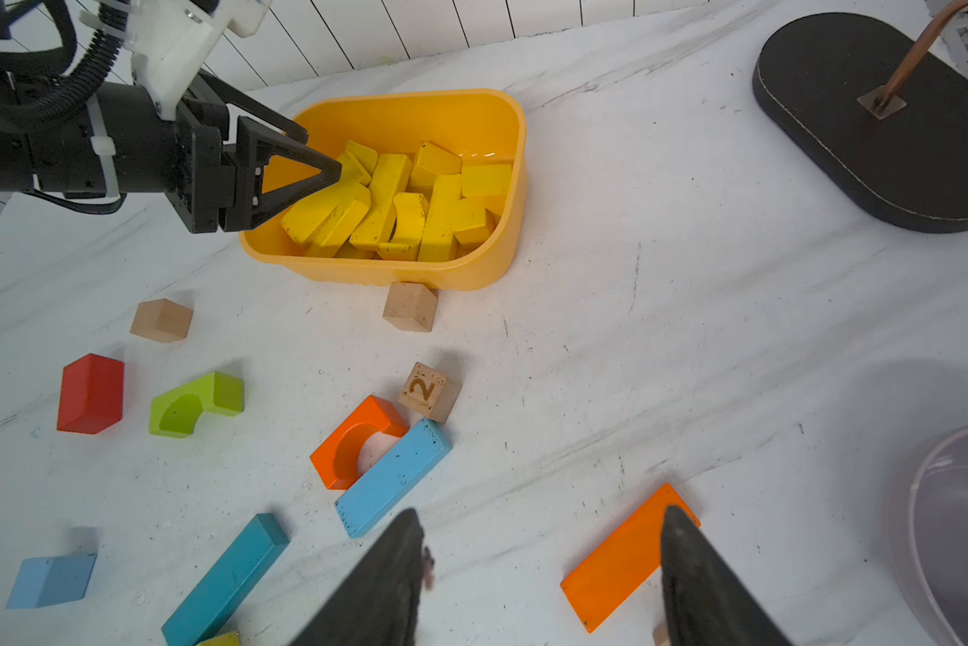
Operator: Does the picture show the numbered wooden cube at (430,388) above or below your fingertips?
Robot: Above.
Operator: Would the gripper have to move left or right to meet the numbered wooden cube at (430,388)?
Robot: Left.
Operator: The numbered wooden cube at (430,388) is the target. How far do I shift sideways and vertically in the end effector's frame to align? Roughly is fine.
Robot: Left: 8 cm, then down: 10 cm.
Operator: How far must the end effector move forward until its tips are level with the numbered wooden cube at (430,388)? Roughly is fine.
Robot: Approx. 18 cm.
